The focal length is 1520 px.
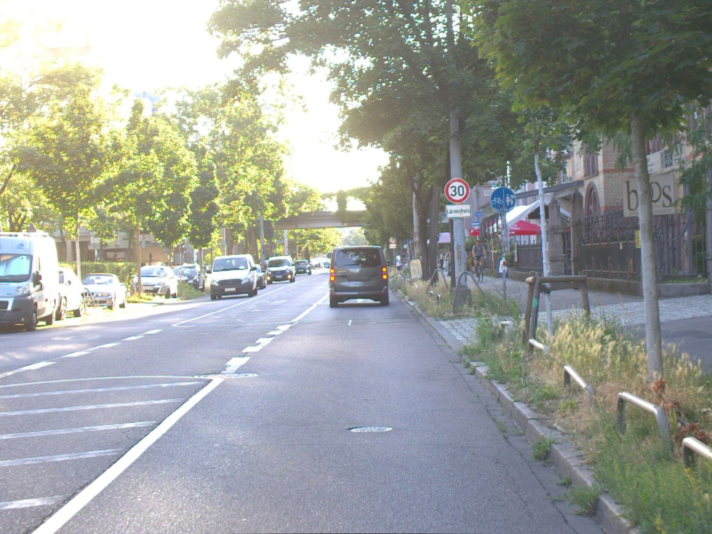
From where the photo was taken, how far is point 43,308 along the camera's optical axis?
126 ft

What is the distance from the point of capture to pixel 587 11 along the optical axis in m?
10.5

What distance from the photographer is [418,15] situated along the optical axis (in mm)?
38300

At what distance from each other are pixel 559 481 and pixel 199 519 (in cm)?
268

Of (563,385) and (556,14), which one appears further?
(563,385)

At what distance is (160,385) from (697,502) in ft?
37.3

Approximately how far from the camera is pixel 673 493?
7758 mm

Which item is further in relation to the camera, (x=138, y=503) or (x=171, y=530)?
(x=138, y=503)

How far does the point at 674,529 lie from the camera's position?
23.4 feet

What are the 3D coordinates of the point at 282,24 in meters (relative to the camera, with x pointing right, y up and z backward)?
(-1.76, 5.74, -36.33)

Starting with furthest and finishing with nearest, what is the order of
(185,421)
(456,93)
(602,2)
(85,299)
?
1. (85,299)
2. (456,93)
3. (185,421)
4. (602,2)

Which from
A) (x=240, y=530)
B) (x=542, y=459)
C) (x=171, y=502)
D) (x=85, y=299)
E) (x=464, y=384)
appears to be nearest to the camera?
(x=240, y=530)

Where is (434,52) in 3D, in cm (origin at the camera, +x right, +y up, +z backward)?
(179, 481, -3444)

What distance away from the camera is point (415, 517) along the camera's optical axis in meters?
8.76

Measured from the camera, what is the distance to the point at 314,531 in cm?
841

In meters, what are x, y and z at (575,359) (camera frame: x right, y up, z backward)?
(2.17, -0.91, -15.05)

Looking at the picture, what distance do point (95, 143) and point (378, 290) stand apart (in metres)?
10.9

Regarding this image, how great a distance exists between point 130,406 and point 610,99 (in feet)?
22.5

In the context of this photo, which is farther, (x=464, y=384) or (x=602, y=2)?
(x=464, y=384)

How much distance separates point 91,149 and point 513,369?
117 ft

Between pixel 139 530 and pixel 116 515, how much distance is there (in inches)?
20.2

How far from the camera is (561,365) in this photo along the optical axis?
1508cm

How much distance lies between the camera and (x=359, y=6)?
1479 inches
